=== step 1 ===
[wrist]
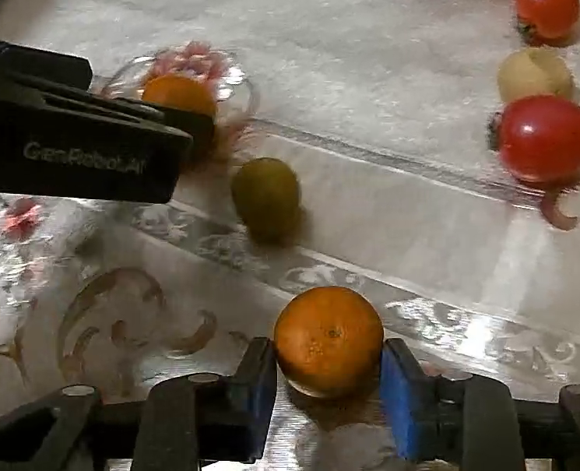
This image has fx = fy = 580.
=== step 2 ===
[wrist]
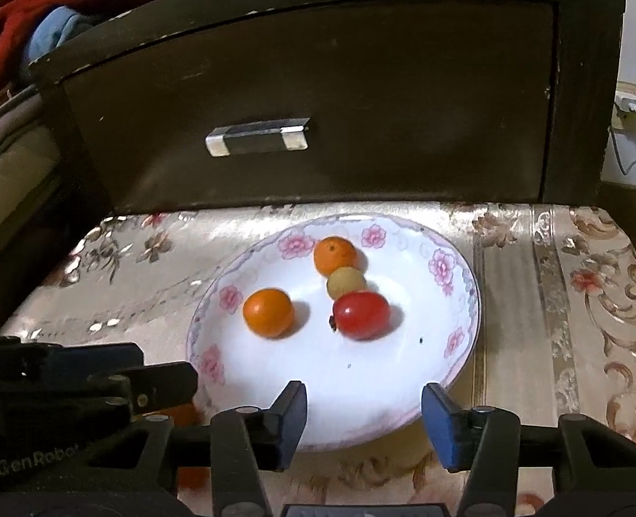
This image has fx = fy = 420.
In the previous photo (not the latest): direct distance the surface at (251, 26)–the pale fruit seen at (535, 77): 137 mm
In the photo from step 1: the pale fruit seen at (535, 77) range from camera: 184 mm
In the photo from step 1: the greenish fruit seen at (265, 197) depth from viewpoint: 191 mm
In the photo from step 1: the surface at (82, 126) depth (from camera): 130 mm
